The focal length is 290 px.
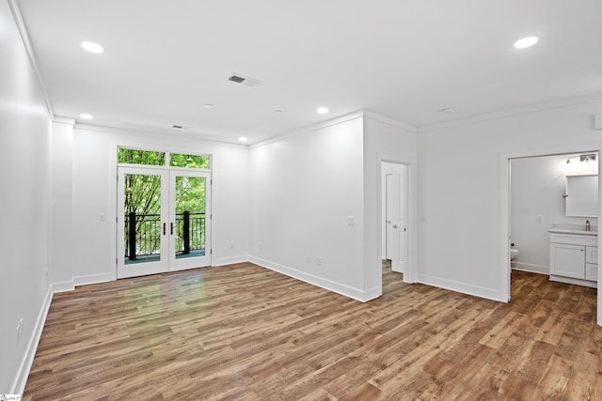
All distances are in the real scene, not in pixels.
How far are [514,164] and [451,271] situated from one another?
303cm

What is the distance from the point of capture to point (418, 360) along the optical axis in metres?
2.67

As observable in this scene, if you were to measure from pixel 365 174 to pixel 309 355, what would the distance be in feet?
8.36

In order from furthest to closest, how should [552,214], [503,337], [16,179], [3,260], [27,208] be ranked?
[552,214] > [503,337] > [27,208] > [16,179] > [3,260]

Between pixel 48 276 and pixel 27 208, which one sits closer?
pixel 27 208

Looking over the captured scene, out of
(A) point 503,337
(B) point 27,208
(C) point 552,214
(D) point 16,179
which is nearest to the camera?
(D) point 16,179

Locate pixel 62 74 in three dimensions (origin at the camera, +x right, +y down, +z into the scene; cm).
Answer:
(-255, -135, 307)

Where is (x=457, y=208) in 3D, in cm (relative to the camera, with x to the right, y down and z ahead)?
(255, 14, 469)

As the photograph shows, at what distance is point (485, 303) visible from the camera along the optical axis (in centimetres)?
410

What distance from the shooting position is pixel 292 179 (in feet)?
18.3

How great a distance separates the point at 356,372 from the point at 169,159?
5.23m

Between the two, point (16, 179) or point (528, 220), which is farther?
point (528, 220)

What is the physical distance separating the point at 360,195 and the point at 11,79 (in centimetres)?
376

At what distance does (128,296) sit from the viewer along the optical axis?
4418 millimetres

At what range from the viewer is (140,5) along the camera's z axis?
6.43 ft

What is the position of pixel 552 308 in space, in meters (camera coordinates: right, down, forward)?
(3.42, 1.47, 3.91)

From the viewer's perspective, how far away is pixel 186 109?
4230 millimetres

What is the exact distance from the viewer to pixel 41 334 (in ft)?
10.2

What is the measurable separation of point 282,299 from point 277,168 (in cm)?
273

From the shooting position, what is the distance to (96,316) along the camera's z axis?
143 inches

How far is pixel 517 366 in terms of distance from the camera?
8.41ft

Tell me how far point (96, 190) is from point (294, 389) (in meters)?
4.89
